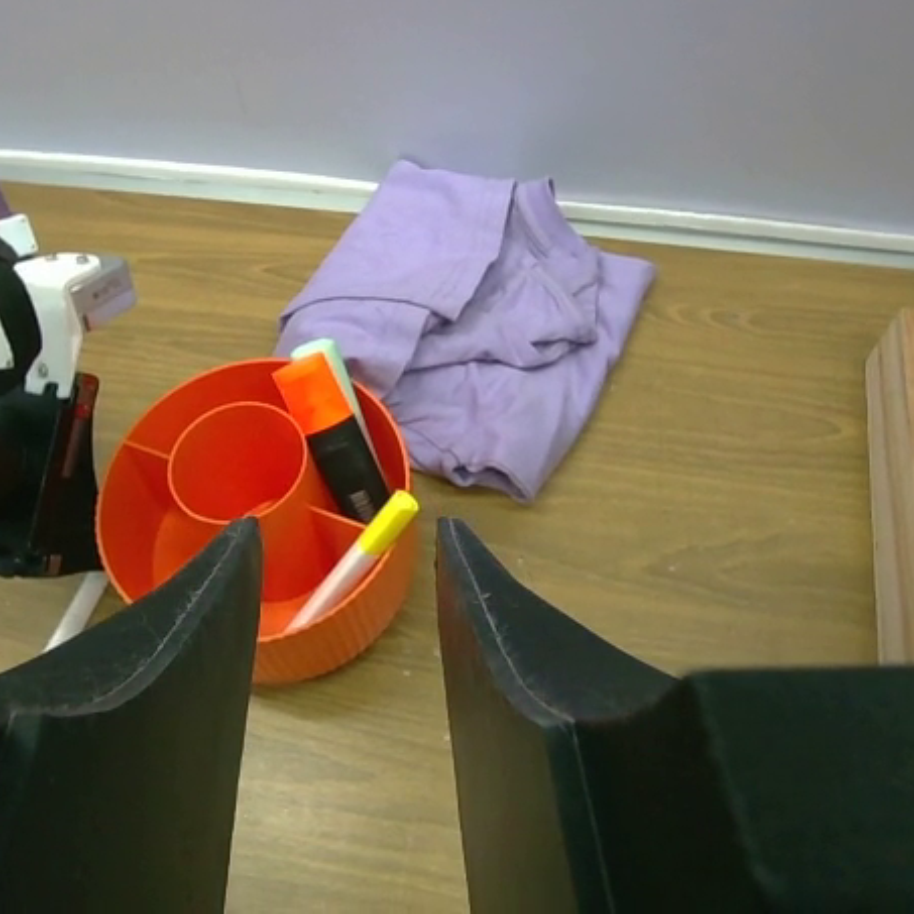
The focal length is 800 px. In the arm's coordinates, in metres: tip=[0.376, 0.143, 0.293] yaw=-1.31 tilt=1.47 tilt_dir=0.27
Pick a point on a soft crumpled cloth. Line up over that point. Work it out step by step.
Soft crumpled cloth: pixel (475, 329)
Spot straight below the gripper: (432, 801)
Gap right in the image ≈ 0.040 m
Gap up in the image ≈ 0.255 m
Image right, in the arm's axes = (cos(yaw), sin(yaw)) = (cos(-1.31), sin(-1.31)) = (0.258, -0.966)
Image up, in the arm's axes = (-sin(yaw), cos(yaw)) = (0.966, 0.258)
Move = gap right × image right + gap up × image up = 0.040 × (0.258, -0.966) + 0.255 × (0.966, 0.258) = (0.257, 0.027) m
Target = tip + move = (0.376, 0.143) + (0.257, 0.027) = (0.633, 0.170) m
Length of the move = √(0.257² + 0.027²) = 0.258 m
Lined up already (within 0.02 m)? 0.258 ≥ 0.02, so no
